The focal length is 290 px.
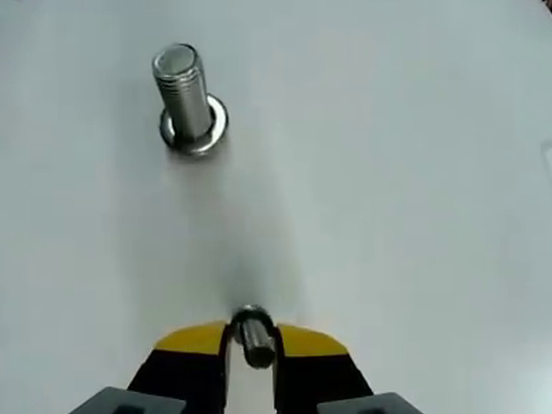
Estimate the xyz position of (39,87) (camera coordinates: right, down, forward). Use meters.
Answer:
(-0.173, -0.090, 0.150)

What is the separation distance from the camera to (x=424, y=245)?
0.160 metres

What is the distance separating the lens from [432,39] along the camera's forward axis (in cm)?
20.6

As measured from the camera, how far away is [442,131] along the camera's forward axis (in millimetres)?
181

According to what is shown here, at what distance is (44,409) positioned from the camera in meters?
0.106

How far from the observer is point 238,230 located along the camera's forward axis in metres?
0.148

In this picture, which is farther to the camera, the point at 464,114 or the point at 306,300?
the point at 464,114

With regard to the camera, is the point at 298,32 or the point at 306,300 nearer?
the point at 306,300

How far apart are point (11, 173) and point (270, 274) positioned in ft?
0.596

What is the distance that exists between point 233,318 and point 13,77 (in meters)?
0.253

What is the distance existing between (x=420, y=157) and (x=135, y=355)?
0.674 ft

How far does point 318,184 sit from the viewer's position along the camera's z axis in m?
0.159

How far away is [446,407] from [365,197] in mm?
161

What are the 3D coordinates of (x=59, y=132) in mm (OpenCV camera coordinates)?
(-137, -48, 146)

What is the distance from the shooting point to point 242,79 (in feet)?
0.553

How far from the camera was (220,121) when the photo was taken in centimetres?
14.1

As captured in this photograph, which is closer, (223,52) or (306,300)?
(306,300)
